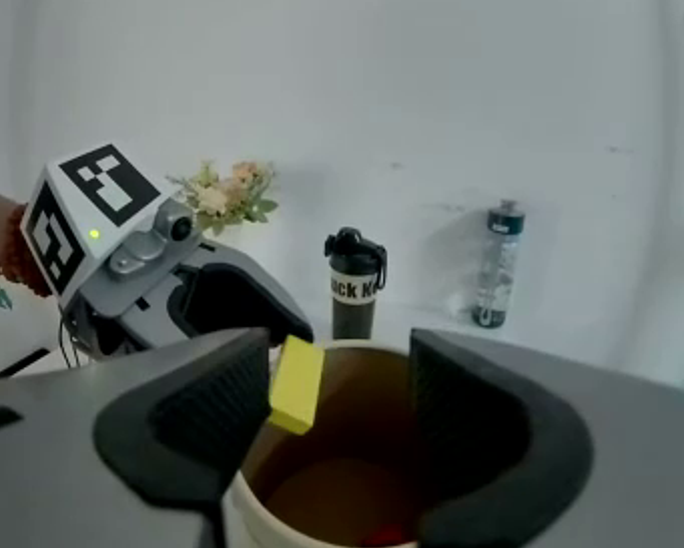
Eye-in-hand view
distance from camera to the spot at pixel x=416, y=115 in centimetres? Return JSON. -> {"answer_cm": 53.0}
How far away does the spot at pixel x=422, y=342 sit from the point where this was shot in centimetres? Return JSON. -> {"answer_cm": 10.3}
How far off is the spot at pixel x=556, y=211 from whoever took this picture in centimetres? Return JSON. -> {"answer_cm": 55.6}
How far into the scene is the spot at pixel x=526, y=165, counting from the camera in centimetres? Return JSON. -> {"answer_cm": 53.0}
How far does the spot at pixel x=556, y=211 sit from the spot at pixel x=416, y=115 in centimetres? Return JSON. -> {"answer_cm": 36.3}
